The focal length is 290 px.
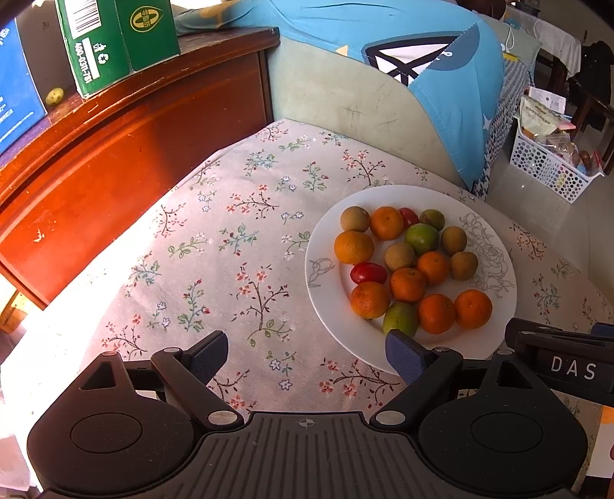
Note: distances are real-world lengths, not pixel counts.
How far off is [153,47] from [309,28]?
19.6 cm

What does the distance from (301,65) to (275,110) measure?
0.104 m

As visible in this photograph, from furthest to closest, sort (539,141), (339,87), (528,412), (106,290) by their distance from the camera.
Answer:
(539,141), (339,87), (106,290), (528,412)

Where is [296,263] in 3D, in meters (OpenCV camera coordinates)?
(-0.011, -0.002, 0.268)

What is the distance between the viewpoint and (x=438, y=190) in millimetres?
305

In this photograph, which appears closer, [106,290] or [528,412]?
[528,412]

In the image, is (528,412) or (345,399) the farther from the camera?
(345,399)

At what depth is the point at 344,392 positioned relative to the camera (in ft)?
0.653

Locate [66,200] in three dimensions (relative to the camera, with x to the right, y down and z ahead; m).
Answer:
(-0.268, -0.071, 0.229)

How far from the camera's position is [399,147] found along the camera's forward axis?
13.16 inches

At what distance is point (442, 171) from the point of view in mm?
315

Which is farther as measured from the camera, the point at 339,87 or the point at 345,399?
the point at 339,87

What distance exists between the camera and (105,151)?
0.794ft

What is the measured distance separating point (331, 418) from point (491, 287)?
236 mm

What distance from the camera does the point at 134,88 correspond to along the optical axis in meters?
0.214

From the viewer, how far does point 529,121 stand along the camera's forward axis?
0.723 meters

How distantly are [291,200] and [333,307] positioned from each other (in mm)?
142

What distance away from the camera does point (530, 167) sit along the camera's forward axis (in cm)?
84.7

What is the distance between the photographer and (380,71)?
0.271 m

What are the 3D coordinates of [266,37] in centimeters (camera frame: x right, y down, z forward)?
(-5.6, -31.4, 30.1)

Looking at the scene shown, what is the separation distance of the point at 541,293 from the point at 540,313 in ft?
0.080

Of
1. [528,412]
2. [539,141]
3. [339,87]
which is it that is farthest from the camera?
[539,141]

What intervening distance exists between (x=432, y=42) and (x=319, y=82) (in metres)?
0.174
